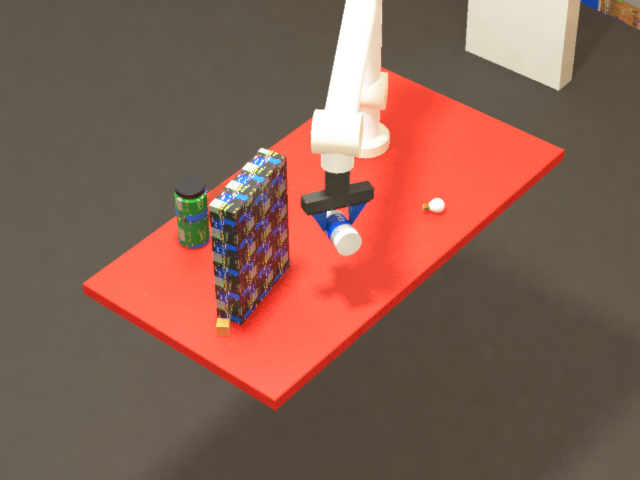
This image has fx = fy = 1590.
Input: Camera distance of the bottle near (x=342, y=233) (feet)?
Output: 10.1 ft
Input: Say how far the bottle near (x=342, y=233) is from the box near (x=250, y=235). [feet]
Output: 0.6 ft
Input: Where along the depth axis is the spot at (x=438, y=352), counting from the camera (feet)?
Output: 14.1 ft
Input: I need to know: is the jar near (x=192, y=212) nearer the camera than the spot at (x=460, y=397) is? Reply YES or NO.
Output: YES
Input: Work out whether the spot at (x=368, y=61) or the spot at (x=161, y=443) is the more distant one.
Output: The spot at (x=161, y=443)
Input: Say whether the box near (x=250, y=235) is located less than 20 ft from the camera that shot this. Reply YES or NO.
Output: YES
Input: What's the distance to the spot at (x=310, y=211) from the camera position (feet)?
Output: 10.1 ft
